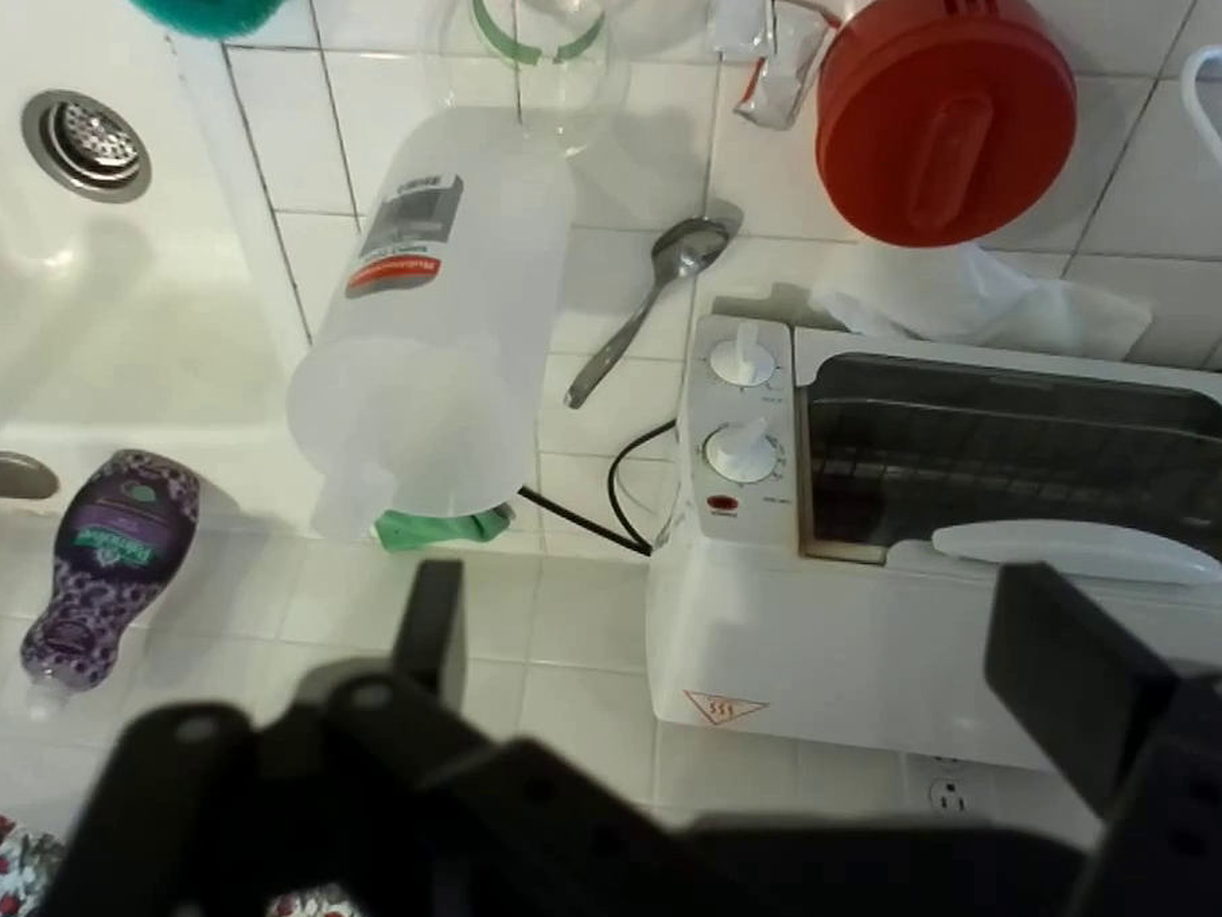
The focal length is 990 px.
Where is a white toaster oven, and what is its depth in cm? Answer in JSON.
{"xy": [899, 462], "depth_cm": 69.7}
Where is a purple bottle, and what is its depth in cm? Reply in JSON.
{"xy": [128, 529], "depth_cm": 81.8}
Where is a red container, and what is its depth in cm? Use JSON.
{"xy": [948, 85], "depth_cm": 46.0}
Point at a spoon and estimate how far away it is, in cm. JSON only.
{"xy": [689, 247], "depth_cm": 60.1}
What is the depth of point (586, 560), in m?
0.916
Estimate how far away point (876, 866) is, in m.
0.090
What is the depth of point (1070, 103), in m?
0.462
